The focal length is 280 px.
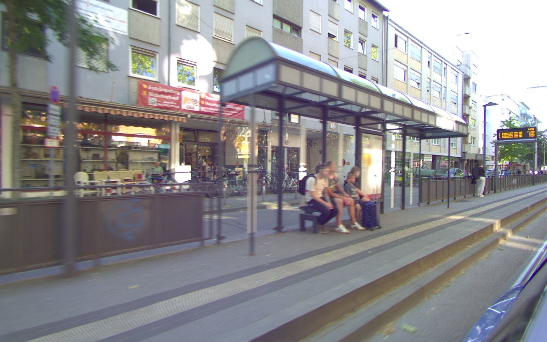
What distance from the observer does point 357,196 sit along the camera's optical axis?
19.6 ft

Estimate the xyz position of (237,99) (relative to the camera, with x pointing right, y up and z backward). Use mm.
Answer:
(-533, 1093, -4708)

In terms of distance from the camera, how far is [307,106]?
19.3 ft

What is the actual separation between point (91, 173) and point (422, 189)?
41.9ft

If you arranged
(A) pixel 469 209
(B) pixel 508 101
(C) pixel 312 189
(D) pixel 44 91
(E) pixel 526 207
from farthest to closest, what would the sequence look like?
(B) pixel 508 101
(D) pixel 44 91
(E) pixel 526 207
(A) pixel 469 209
(C) pixel 312 189

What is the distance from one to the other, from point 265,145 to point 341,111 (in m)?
10.5

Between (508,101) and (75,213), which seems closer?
(75,213)

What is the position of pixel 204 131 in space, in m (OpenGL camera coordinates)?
(-4.18, 2.23, -18.07)

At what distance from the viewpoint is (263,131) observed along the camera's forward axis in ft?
58.8

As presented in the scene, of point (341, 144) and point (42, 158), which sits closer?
point (341, 144)

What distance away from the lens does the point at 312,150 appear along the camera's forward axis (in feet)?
86.4

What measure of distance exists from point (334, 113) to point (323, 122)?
0.56 meters

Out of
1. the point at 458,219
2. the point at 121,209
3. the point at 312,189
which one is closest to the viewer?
the point at 121,209

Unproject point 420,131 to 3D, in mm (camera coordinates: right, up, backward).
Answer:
(4460, 1046, -8402)

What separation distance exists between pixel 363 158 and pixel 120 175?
9.77m

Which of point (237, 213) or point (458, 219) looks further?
point (237, 213)

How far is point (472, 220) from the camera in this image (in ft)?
20.6

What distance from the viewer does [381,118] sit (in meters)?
7.74

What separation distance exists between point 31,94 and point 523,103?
9194cm

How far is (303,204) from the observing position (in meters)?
5.46

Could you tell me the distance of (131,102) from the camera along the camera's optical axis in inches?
477

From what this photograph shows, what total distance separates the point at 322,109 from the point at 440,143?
34.6 meters

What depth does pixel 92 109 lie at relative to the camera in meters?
9.94
